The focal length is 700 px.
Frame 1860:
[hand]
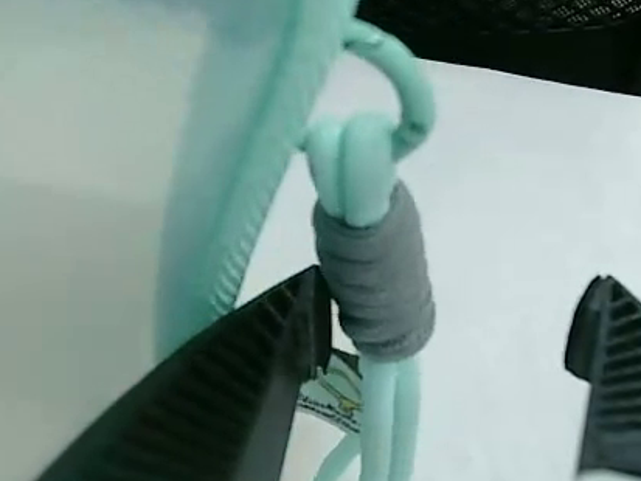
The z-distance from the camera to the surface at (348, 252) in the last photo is 4.9 inches.
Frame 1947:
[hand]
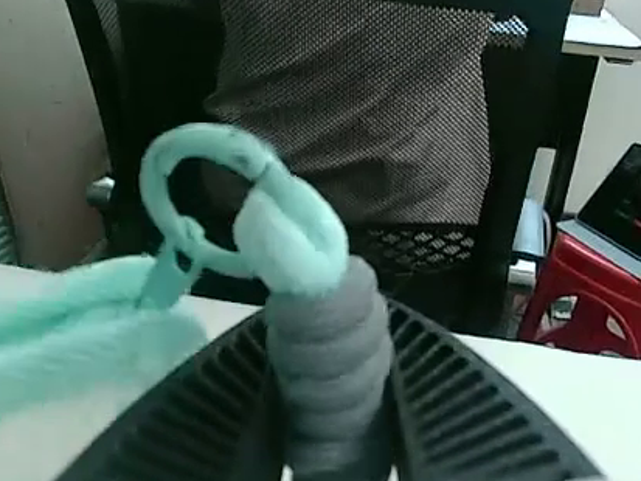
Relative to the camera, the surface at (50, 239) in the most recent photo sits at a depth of 50.6 inches.
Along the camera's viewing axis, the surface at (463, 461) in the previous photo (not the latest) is 8.9 inches out.
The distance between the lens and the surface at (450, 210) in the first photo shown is 11.8 inches.
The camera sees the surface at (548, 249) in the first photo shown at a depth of 11.3 inches.
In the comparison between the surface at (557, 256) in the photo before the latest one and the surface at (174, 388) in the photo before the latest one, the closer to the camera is the surface at (174, 388) in the photo before the latest one.
